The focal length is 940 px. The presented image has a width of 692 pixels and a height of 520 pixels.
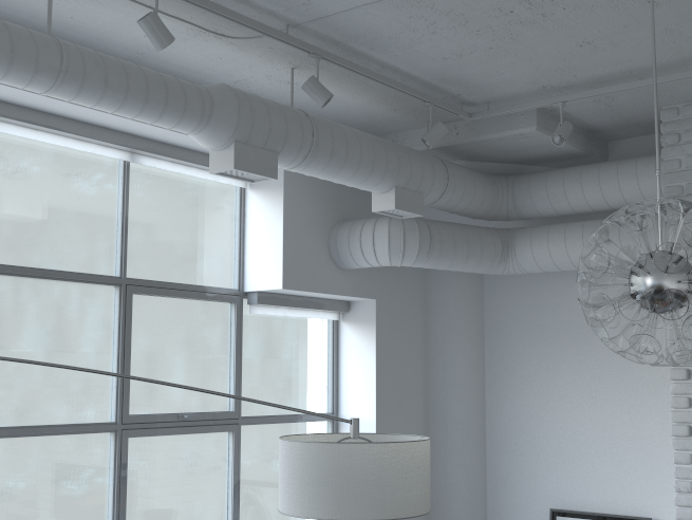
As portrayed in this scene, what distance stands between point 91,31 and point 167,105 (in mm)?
650

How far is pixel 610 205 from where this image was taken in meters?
5.84

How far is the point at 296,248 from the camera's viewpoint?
5.68m

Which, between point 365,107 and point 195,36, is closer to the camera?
point 195,36

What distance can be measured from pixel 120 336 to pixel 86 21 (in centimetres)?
167

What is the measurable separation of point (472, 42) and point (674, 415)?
2412mm

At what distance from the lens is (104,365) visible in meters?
23.6

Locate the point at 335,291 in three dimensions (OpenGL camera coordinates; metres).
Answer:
(-0.07, -0.20, -5.95)

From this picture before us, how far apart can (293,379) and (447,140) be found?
2318 cm

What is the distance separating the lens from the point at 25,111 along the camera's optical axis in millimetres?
4535

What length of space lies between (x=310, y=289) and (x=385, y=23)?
200 centimetres

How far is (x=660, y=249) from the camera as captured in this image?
2.84 metres

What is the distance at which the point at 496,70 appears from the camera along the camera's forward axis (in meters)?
4.87

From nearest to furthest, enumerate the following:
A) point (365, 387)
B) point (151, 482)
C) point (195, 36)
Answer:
point (195, 36), point (365, 387), point (151, 482)

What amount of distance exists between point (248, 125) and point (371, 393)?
2490mm

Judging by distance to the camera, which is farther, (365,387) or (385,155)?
(365,387)

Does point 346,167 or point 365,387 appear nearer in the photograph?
point 346,167

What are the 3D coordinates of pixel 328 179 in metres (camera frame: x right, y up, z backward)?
(-0.10, 0.43, -5.02)

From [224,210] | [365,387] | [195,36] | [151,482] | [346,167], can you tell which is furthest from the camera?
[224,210]

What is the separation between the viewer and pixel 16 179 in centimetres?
2209

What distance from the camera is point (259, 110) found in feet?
14.5

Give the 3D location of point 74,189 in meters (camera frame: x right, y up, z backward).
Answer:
(-6.91, 1.79, -23.88)

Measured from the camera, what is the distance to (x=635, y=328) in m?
3.24
